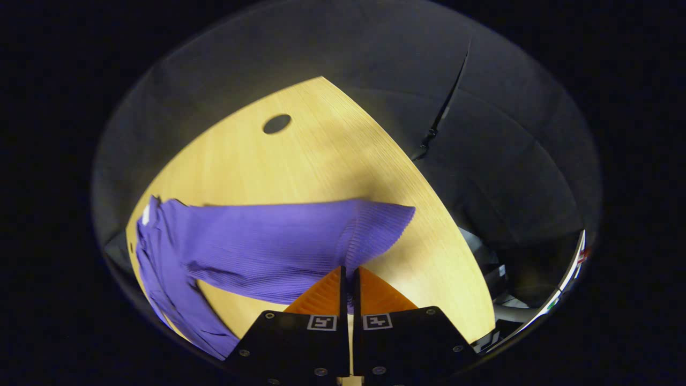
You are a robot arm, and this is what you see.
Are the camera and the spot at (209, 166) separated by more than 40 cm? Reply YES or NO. NO
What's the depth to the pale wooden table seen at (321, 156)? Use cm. 22.7 cm
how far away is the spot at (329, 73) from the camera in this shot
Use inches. 11.6 in
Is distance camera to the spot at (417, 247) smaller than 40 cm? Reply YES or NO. YES
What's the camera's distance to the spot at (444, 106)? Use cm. 42.2 cm
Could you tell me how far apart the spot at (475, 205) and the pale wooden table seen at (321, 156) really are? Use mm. 755 mm
